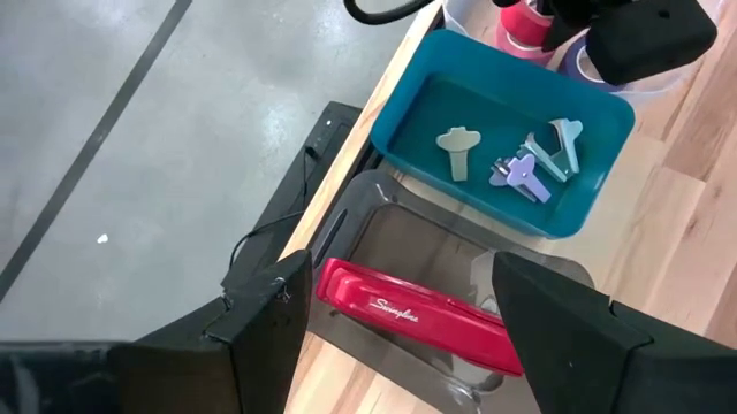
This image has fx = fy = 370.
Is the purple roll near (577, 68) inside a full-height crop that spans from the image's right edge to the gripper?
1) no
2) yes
2

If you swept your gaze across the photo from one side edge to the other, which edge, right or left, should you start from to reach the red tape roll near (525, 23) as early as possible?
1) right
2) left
1

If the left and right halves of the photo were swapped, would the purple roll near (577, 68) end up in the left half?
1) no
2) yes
2

